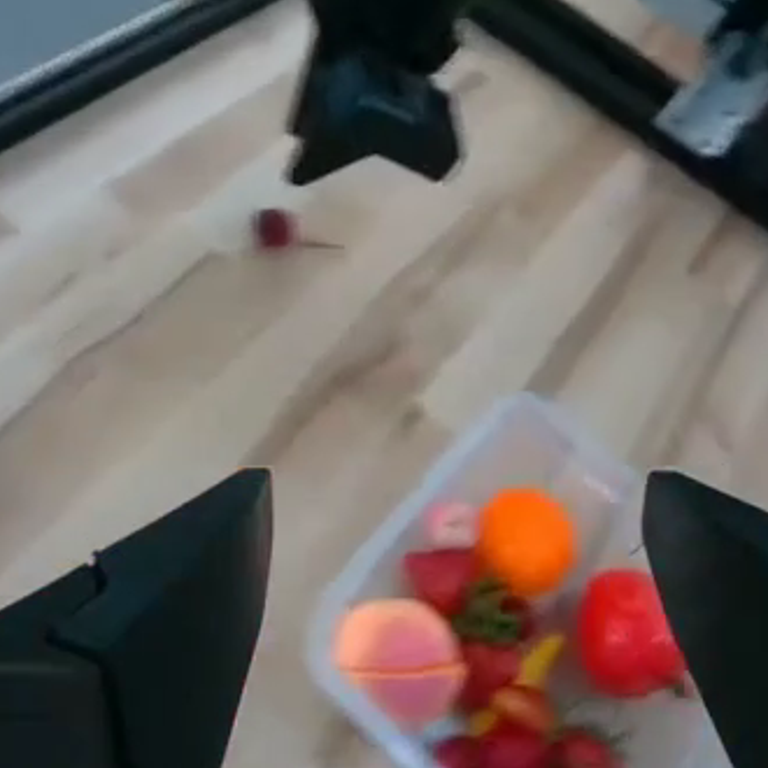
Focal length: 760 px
Is the orange ball at (x=529, y=529) beyond where the jaws end up after a 9 cm advance along their pointing direction? Write 1 for yes and 0 for no. Answer: 1
What is the current distance between the fingertips and the red round fruit at (x=631, y=657)? Answer in a sentence. Answer: The distance separating the red round fruit at (x=631, y=657) from the fingertips is 26.3 cm.
Relative to the hand, does the orange ball at (x=529, y=529) fall on the left or right? Answer in a sentence. Answer: To grasp the orange ball at (x=529, y=529), the jaws have to slide right.
Self-check: in my camera frame, up or down to aim at the orange ball at (x=529, y=529)? Answer in a sentence. Answer: Judging by the wrist camera, the tool tip reaches alignment with the orange ball at (x=529, y=529) by moving down.
